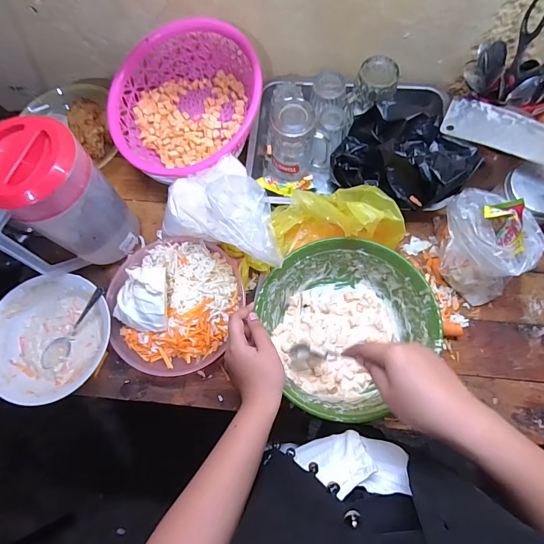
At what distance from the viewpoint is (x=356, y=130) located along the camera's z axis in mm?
602

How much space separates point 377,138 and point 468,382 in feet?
1.32

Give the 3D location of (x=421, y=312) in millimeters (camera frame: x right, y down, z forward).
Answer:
(206, 55, 500)

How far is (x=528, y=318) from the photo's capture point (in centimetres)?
56.6

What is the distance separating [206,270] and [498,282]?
0.45 m

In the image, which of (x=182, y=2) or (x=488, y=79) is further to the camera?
(x=182, y=2)

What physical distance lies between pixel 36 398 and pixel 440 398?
20.67 inches

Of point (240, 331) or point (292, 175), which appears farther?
point (292, 175)

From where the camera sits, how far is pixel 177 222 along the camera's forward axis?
1.829 feet

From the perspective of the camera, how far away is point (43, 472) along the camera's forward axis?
1.19 metres

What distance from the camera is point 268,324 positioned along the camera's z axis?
1.713ft

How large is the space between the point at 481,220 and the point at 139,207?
55.4cm

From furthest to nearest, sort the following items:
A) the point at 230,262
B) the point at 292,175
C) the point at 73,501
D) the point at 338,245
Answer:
the point at 73,501 → the point at 292,175 → the point at 230,262 → the point at 338,245

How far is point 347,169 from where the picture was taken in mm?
588

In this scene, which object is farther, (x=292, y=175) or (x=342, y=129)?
(x=292, y=175)

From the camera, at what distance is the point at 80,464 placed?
1210 mm

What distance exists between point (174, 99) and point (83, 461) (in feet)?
3.88

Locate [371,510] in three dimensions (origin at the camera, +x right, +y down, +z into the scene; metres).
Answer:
(0.068, 0.163, 0.248)

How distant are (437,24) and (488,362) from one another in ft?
1.73

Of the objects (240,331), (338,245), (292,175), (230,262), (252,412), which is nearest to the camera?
(252,412)

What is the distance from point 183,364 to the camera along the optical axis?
0.54 meters

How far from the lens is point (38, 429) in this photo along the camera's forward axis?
121.1cm

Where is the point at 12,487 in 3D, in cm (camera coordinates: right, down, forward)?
(-82.7, 68.8, 115.9)
